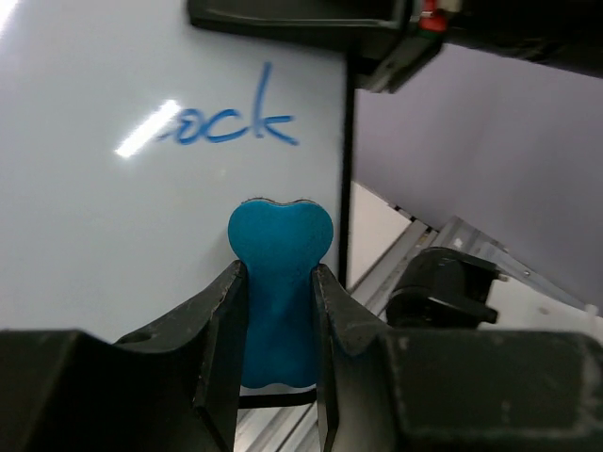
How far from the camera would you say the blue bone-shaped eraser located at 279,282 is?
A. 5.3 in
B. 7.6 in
A
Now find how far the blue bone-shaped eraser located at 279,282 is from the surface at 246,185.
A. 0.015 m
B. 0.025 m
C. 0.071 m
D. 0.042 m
D
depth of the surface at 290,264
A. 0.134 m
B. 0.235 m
A
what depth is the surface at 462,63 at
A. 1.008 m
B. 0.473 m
B
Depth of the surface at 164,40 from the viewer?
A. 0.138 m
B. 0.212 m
A
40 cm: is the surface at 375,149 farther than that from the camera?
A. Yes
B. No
A
